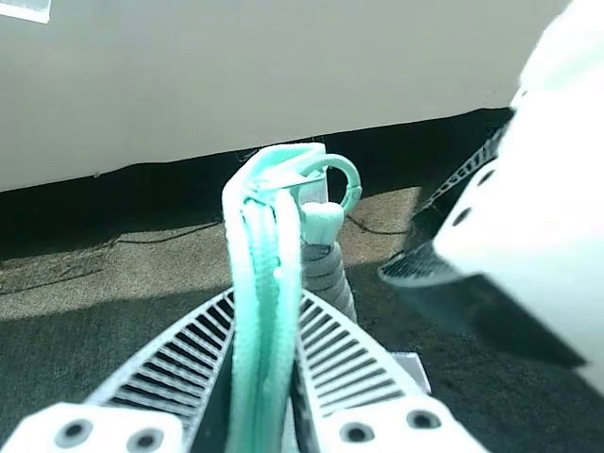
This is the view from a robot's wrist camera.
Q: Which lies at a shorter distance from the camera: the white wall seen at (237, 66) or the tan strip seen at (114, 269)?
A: the white wall
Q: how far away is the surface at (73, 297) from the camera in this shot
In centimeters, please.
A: 41.4 centimetres
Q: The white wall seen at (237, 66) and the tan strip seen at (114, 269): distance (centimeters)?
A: 23.4 centimetres
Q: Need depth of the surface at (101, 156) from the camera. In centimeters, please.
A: 40.1 centimetres
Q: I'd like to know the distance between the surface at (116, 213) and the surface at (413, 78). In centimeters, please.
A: 34.3 centimetres
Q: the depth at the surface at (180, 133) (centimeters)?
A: 40.2 centimetres
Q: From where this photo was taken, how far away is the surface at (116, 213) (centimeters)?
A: 46.9 centimetres
